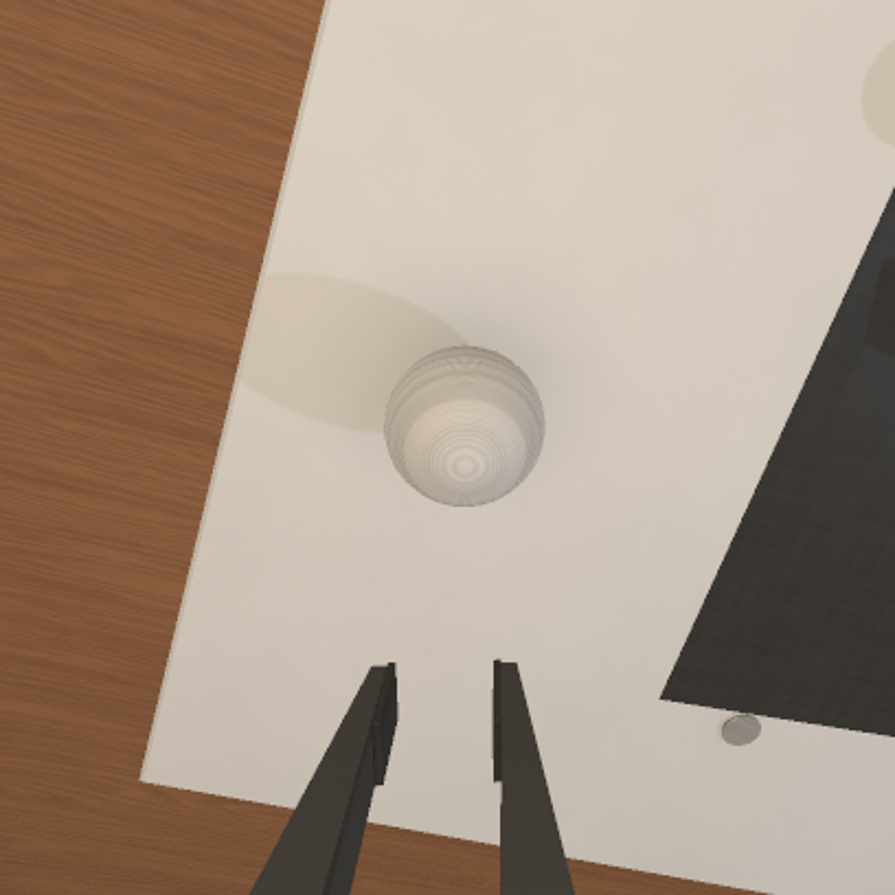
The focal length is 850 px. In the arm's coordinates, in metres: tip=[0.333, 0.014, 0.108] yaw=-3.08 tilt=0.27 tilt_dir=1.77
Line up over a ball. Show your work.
Ball: pixel (463, 426)
Spot straight below the gripper: (452, 421)
Gap right in the picture ≈ 0.003 m
Gap up in the picture ≈ -0.001 m
Picture right, in the arm's axes = (cos(yaw), sin(yaw)) = (cos(-3.08), sin(-3.08)) = (-0.998, -0.062)
Picture up, in the arm's axes = (-sin(yaw), cos(yaw)) = (0.062, -0.998)
Move = gap right × picture right + gap up × picture up = 0.003 × (-0.998, -0.062) + (-0.001) × (0.062, -0.998) = (-0.003, 0.001) m
Goal = tip + move = (0.333, 0.014) + (-0.003, 0.001) = (0.330, 0.015) m
Length of the move = √((-0.003)² + 0.001²) = 0.003 m
Lined up to begin with (within 0.02 m)? 0.003 < 0.02, so yes
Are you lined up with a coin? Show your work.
Coin: pixel (740, 729)
Spot straight below the gripper: (452, 421)
Gap right in the picture ≈ 0.131 m
Gap up in the picture ≈ -0.202 m
Picture right, in the arm's axes = (cos(yaw), sin(yaw)) = (cos(-3.08), sin(-3.08)) = (-0.998, -0.062)
Picture up, in the arm's axes = (-sin(yaw), cos(yaw)) = (0.062, -0.998)
Move = gap right × picture right + gap up × picture up = 0.131 × (-0.998, -0.062) + (-0.202) × (0.062, -0.998) = (-0.143, 0.193) m
Goal = tip + move = (0.333, 0.014) + (-0.143, 0.193) = (0.190, 0.207) m
Length of the move = √((-0.143)² + 0.193²) = 0.240 m
Lined up (within 0.02 m)? 0.240 ≥ 0.02, so no
